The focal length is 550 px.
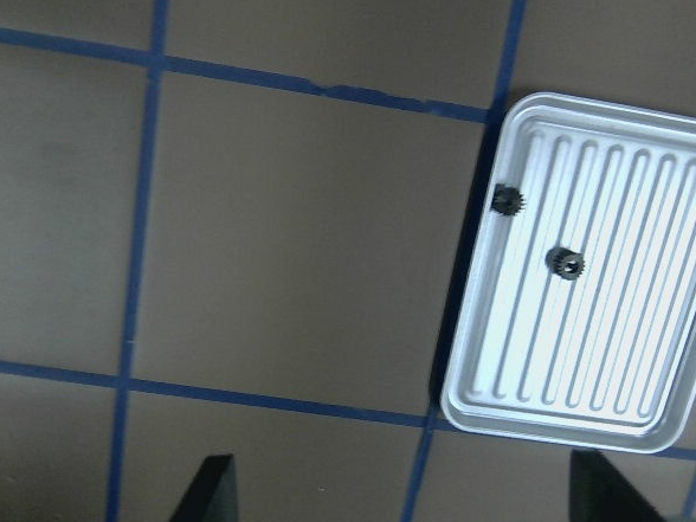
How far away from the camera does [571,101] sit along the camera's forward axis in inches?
14.84

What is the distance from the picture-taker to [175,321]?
0.42 m

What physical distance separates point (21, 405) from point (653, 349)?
19.74 inches

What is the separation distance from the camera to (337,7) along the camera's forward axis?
0.37 meters

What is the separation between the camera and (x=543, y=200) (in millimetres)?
403

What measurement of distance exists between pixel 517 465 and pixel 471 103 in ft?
0.96

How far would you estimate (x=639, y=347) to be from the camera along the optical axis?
1.410 ft

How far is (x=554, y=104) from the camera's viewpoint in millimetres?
382

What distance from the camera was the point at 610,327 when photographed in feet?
1.40

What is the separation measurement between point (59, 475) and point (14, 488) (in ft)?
0.13

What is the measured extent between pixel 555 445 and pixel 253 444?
0.25m

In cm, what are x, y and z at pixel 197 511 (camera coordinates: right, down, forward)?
(-3.2, 5.3, 11.6)

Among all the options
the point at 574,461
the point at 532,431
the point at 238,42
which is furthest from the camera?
the point at 532,431

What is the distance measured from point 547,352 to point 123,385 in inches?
13.11

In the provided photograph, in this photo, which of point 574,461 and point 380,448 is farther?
point 380,448

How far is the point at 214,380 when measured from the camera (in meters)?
0.43

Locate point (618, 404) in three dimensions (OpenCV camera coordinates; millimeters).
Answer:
(220, 116, 441)

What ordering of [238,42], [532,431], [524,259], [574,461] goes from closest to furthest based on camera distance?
[574,461], [238,42], [524,259], [532,431]

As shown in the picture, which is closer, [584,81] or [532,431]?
[584,81]

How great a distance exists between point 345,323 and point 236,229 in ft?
0.36

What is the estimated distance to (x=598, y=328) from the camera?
42.6 cm

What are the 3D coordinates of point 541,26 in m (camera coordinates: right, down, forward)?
(0.133, -0.162, 0.378)

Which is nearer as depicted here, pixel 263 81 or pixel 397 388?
pixel 263 81
